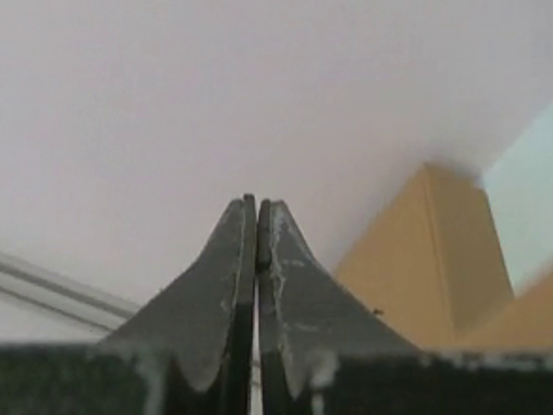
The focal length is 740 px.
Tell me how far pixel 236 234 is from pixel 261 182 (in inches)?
20.82

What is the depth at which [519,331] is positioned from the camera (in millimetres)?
215

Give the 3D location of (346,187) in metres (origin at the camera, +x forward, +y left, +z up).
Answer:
(0.646, -0.060, 0.018)

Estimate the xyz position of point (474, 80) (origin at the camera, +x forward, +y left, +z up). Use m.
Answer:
(0.559, -0.151, 0.098)

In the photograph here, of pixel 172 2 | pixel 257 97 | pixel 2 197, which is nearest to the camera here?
pixel 172 2

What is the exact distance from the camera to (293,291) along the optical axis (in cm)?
9.6

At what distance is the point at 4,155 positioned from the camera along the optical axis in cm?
65.0

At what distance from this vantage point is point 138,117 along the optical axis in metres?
0.61

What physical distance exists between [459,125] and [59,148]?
0.34 m

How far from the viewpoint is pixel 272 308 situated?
0.09 metres

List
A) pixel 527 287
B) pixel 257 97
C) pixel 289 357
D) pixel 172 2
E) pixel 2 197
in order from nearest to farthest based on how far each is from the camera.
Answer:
pixel 289 357, pixel 527 287, pixel 172 2, pixel 257 97, pixel 2 197

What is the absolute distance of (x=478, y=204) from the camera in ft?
1.93

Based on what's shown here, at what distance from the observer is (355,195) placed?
0.65 metres

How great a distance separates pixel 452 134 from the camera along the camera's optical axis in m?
0.60

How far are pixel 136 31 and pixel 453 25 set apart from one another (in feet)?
0.78

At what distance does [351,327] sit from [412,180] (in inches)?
20.74

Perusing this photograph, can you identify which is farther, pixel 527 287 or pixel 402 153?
pixel 402 153

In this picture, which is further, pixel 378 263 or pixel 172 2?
pixel 378 263

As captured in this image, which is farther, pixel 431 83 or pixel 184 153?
pixel 184 153

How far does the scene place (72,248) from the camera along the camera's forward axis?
0.73 meters

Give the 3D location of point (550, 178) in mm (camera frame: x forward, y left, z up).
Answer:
(536, -198, 22)

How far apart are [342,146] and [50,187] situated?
27.1cm

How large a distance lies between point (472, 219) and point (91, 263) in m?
0.38
